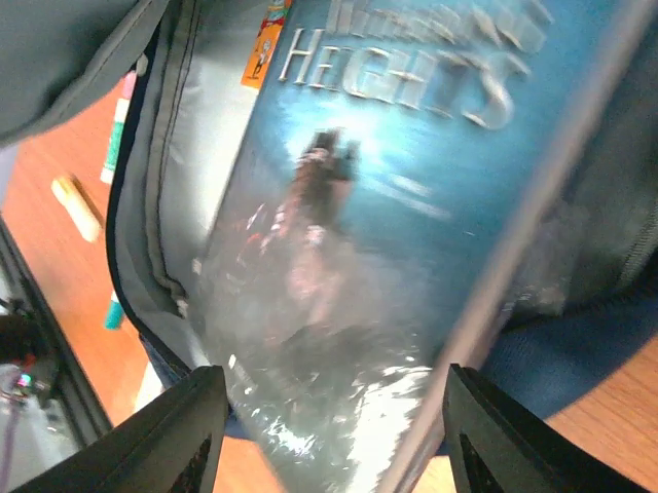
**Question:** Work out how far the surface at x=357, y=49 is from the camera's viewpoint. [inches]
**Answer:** 6.1 in

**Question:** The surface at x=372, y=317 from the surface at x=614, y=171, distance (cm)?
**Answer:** 8.6 cm

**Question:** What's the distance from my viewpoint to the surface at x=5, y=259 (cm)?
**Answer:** 60.6 cm

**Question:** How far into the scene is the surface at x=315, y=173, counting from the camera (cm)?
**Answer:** 15.8 cm

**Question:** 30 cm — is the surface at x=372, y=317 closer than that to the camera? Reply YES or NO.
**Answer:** YES

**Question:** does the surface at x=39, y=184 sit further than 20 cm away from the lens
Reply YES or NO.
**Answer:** YES

